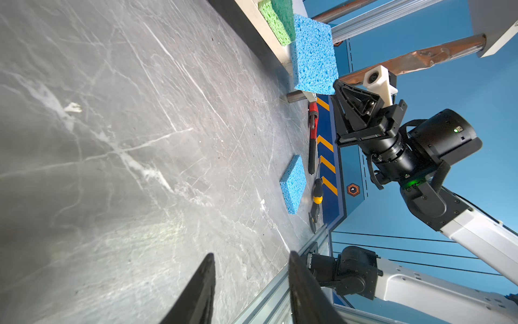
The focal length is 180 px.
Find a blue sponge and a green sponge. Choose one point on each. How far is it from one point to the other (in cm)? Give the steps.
Blue sponge: pixel (315, 71), depth ≈ 28.2 cm
Green sponge: pixel (276, 10), depth ≈ 20.2 cm
Gap across the image ≈ 7.7 cm
Depth gap = 28.2 − 20.2 = 8.0 cm
Distance = √(gap across the image² + depth gap²) = √(7.7² + 8.0²) = 11.1 cm
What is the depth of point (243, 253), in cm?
23.4
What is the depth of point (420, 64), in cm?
34.7
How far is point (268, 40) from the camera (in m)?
0.24
